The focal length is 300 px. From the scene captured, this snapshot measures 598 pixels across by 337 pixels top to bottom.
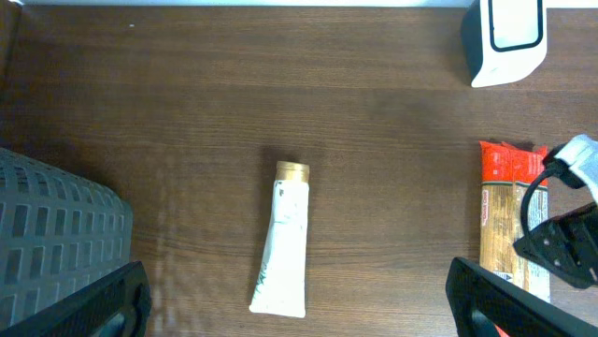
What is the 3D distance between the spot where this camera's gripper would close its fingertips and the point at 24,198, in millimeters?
284

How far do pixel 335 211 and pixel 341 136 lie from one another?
4.57 inches

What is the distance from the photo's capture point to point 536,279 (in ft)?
1.289

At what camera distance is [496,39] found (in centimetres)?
41.8

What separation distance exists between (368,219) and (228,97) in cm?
29.2

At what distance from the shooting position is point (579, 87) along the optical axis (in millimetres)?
475

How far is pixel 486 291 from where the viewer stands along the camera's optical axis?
0.073 m

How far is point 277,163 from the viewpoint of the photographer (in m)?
0.470

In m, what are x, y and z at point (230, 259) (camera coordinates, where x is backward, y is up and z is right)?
(-0.445, -0.133, -0.102)

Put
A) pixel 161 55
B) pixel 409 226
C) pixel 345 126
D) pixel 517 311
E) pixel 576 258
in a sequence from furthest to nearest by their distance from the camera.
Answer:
pixel 161 55
pixel 345 126
pixel 409 226
pixel 576 258
pixel 517 311

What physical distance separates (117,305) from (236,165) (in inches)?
15.47

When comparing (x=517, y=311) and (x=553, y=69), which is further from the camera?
(x=553, y=69)

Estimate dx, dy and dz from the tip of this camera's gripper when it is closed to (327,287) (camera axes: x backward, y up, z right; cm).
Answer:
(-33.7, -13.6, 4.0)

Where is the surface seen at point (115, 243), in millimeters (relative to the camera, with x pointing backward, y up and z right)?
(-410, -102, -251)

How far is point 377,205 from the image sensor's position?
1.483 feet

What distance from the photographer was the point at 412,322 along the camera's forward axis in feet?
1.378

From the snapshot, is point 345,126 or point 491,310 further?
point 345,126

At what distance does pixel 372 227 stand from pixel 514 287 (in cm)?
38.4

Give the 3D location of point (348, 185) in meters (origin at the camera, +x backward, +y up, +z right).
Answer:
(-0.459, -0.025, 0.072)

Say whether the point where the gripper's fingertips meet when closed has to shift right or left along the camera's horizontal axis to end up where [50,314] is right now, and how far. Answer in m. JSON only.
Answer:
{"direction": "left", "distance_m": 0.055}

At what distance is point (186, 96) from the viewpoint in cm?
49.6

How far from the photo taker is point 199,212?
18.09 inches

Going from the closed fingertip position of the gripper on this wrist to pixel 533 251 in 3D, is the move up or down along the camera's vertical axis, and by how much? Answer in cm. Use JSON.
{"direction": "down", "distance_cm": 5.3}

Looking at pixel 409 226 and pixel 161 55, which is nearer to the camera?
pixel 409 226

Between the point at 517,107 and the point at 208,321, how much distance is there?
1.864ft

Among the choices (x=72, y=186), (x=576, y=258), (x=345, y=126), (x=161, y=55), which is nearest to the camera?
(x=576, y=258)

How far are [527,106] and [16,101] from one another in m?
0.836
